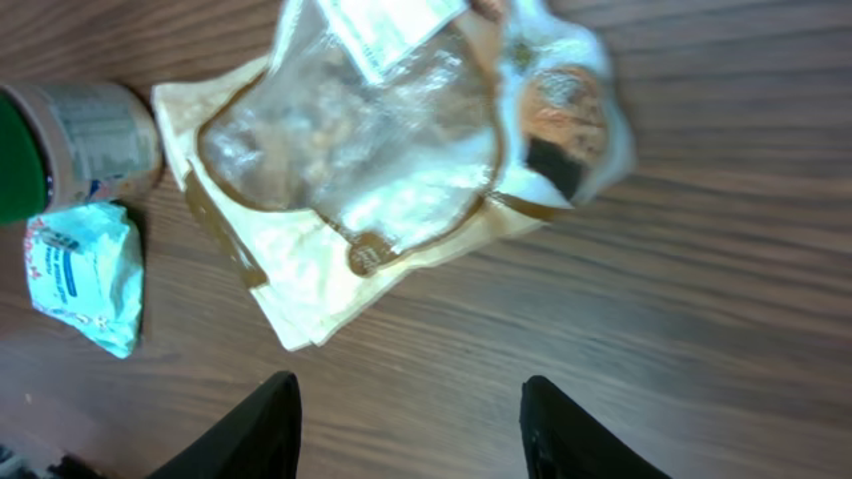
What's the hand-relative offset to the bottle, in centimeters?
16.9 left, 3.2 up, 13.8 forward

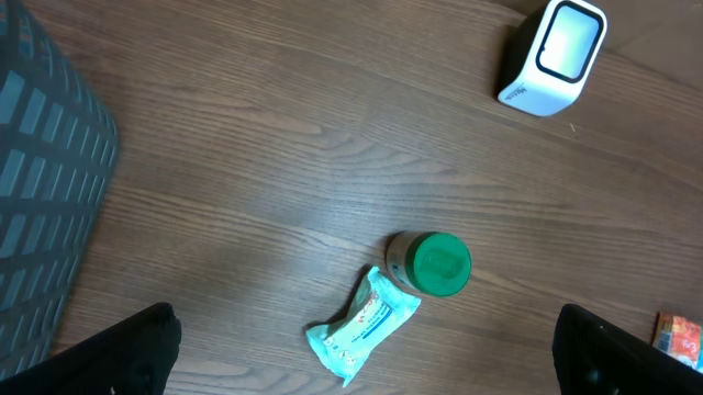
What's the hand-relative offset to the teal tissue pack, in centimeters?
1.1 left, 23.4 down, 20.6 forward

